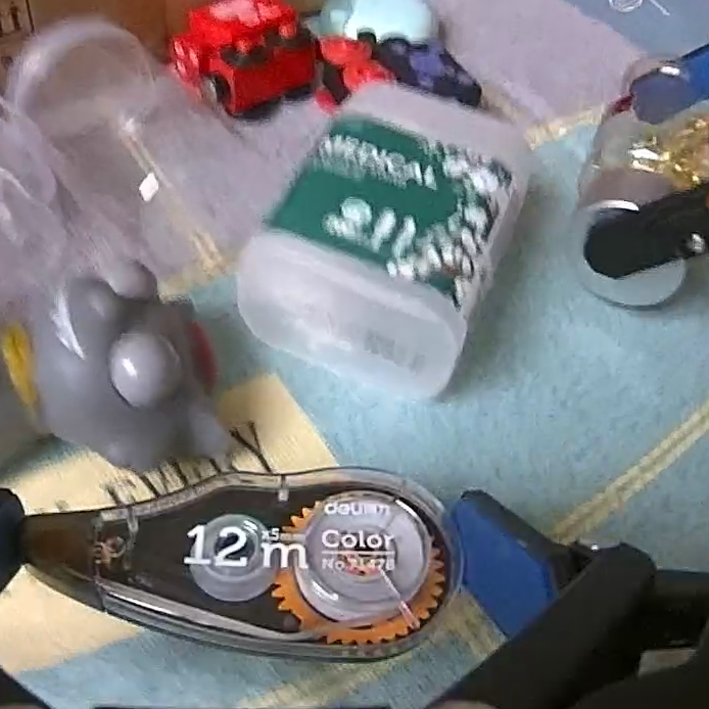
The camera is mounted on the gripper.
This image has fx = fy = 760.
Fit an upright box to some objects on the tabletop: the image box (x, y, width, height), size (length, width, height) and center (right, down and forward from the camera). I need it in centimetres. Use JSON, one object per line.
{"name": "white plastic container", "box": [237, 83, 294, 314], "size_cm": [8.4, 6.0, 4.2], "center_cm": [1.3, -3.3, 22.2]}

